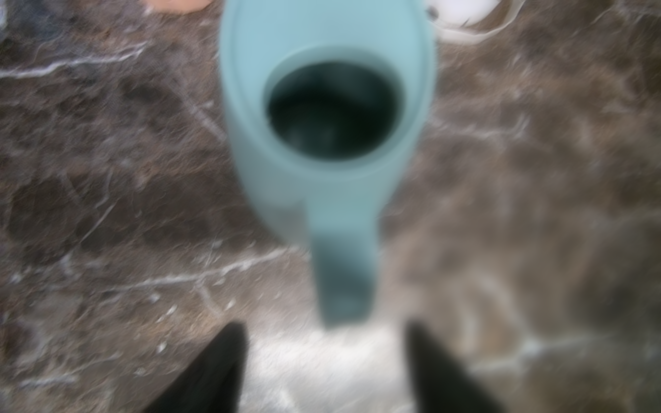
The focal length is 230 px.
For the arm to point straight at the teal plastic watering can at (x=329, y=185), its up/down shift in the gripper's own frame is 55 millimeters up.
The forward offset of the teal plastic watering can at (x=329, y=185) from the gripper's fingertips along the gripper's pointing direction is 13 millimeters.
